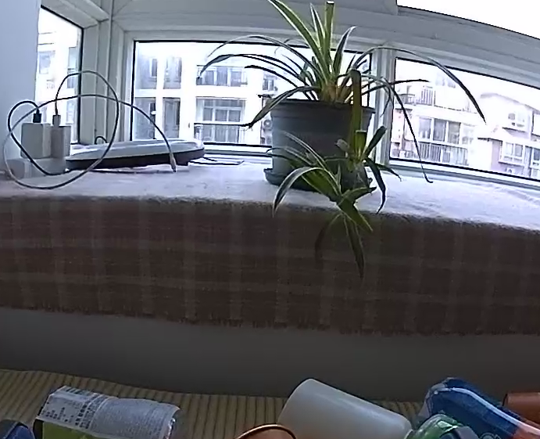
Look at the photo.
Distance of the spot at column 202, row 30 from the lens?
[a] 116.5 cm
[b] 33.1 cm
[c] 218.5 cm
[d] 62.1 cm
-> [a] 116.5 cm
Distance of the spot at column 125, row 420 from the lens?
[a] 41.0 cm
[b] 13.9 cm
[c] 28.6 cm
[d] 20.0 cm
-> [c] 28.6 cm
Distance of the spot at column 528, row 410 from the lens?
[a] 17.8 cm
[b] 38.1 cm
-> [b] 38.1 cm
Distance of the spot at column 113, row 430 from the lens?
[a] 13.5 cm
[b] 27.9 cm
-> [b] 27.9 cm
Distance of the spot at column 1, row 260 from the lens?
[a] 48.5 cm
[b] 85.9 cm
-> [a] 48.5 cm
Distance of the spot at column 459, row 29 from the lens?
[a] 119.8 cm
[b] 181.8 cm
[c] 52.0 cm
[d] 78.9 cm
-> [a] 119.8 cm
